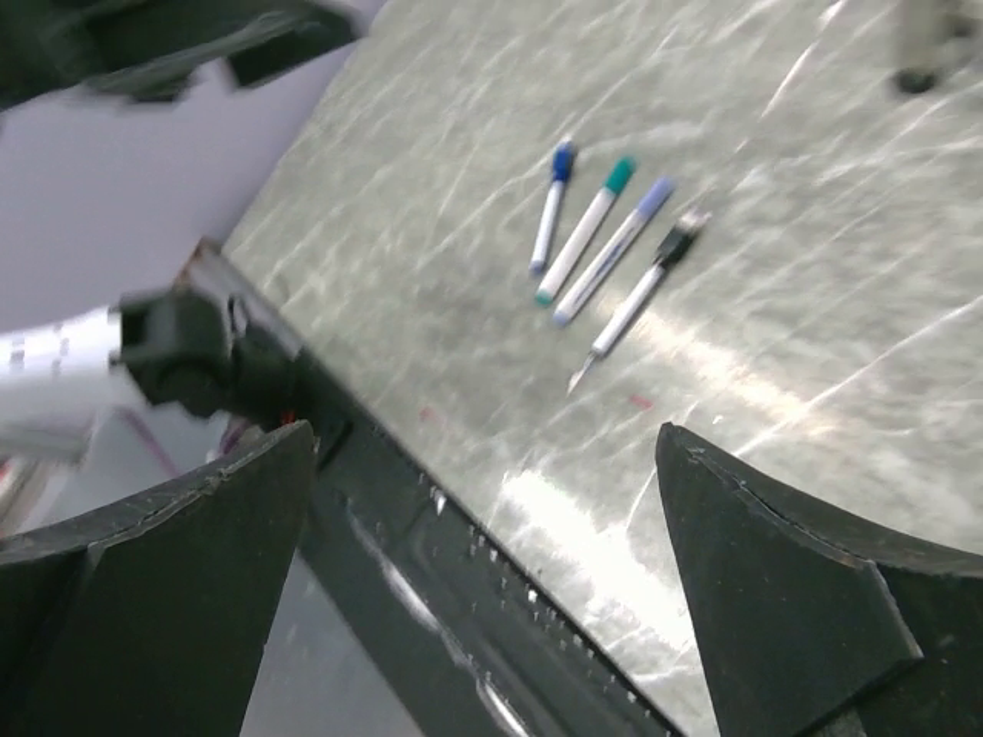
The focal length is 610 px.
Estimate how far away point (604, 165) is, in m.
0.46
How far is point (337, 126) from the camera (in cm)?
66.9
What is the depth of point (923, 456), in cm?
29.3
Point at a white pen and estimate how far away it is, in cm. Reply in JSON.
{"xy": [661, 192], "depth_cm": 41.3}
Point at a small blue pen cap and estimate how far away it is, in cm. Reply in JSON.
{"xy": [564, 154], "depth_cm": 46.7}
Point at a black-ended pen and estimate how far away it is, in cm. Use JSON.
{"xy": [673, 246], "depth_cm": 39.0}
